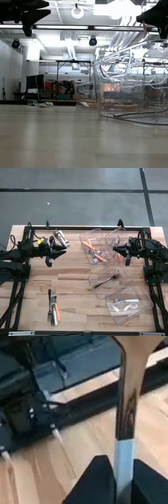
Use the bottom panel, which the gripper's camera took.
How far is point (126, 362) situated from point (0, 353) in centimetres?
62.1

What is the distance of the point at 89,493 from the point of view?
8.0 centimetres

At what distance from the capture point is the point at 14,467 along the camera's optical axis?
2.193 ft

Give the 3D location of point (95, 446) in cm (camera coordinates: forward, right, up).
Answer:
(64.2, 2.0, -4.7)

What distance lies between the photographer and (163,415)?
25.69 inches

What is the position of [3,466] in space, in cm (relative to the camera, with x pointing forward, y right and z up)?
(68.6, -15.1, -8.8)

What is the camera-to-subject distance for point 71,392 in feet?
2.857

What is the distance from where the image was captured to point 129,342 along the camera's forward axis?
0.086 metres

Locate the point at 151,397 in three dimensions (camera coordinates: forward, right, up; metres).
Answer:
(0.722, 0.137, 0.045)

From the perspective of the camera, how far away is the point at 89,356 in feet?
11.760

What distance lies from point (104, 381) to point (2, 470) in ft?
1.075

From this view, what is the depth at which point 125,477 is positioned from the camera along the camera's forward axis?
0.298ft

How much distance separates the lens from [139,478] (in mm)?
89

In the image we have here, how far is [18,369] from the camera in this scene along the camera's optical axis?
67.8 centimetres

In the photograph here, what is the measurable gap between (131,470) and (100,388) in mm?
708
